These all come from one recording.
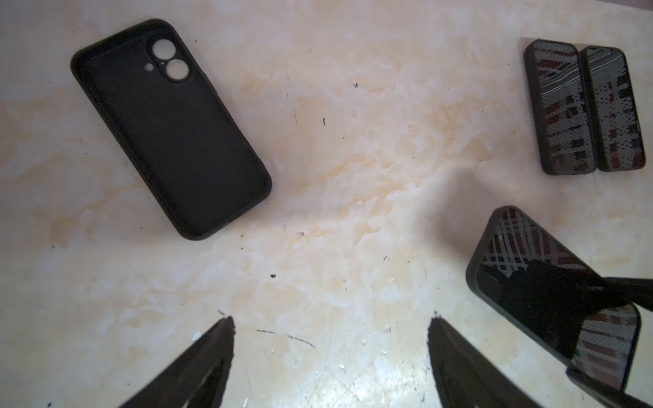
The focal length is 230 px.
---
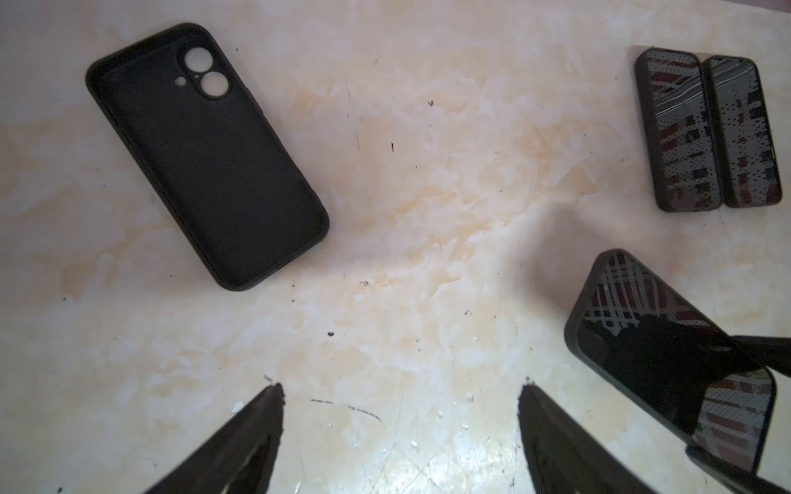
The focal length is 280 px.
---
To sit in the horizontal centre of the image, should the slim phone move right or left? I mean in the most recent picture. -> left
